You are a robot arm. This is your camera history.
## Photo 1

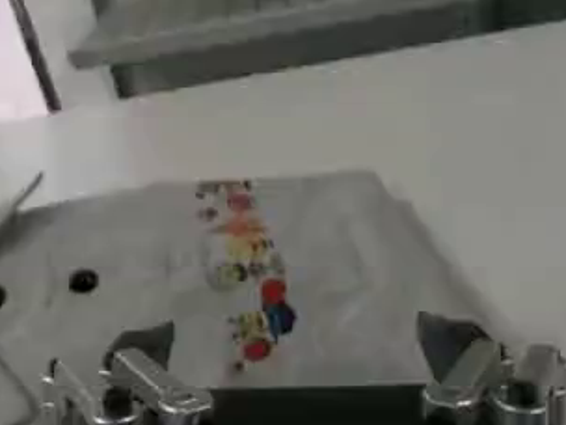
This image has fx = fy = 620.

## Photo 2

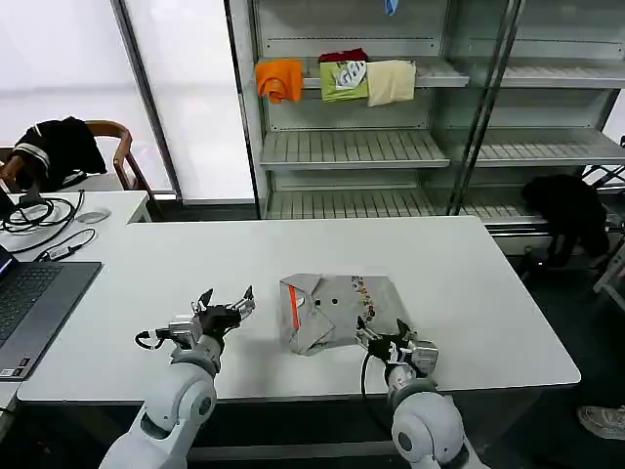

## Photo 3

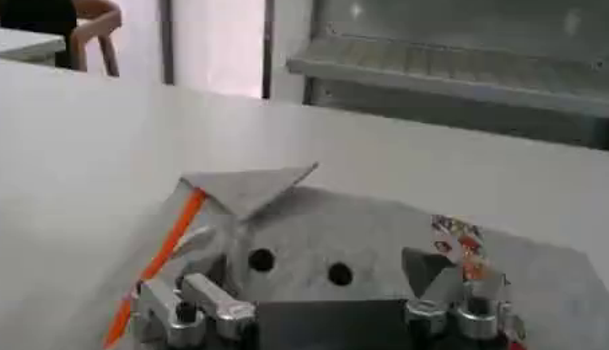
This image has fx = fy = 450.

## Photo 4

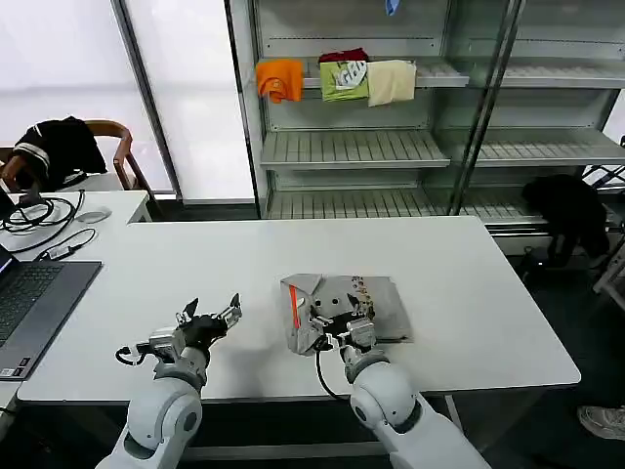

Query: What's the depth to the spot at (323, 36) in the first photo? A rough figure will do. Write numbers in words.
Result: one hundred forty-seven centimetres
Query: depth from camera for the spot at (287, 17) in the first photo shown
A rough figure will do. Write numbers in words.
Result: one hundred eleven centimetres
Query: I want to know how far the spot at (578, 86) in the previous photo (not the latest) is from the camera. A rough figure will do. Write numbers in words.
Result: one hundred seven centimetres
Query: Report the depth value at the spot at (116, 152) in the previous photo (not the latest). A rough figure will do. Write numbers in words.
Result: forty-three centimetres
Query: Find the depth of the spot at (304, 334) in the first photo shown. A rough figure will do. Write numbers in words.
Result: twenty-seven centimetres
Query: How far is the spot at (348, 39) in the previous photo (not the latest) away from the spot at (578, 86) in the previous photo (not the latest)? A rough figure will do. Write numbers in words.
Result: sixty-six centimetres
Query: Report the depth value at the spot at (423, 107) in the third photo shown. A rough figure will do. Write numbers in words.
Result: one hundred forty-three centimetres
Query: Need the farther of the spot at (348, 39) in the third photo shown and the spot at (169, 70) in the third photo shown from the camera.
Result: the spot at (169, 70) in the third photo shown
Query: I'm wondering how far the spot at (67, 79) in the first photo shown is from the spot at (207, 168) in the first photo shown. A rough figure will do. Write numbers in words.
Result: one hundred eleven centimetres
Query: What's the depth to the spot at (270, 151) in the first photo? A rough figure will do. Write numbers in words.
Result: forty-six centimetres
